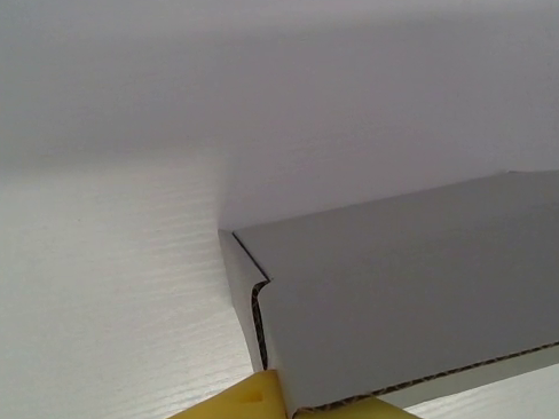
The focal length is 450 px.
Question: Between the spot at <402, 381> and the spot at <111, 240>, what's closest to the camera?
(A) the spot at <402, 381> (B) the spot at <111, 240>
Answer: A

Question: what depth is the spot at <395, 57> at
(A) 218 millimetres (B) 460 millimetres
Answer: A

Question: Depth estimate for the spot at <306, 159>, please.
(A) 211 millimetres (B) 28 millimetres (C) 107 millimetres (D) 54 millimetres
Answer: A

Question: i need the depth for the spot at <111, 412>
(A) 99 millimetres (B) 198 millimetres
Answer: B

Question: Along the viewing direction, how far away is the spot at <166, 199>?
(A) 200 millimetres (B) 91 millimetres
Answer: A

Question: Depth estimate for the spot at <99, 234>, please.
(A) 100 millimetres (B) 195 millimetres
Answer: B

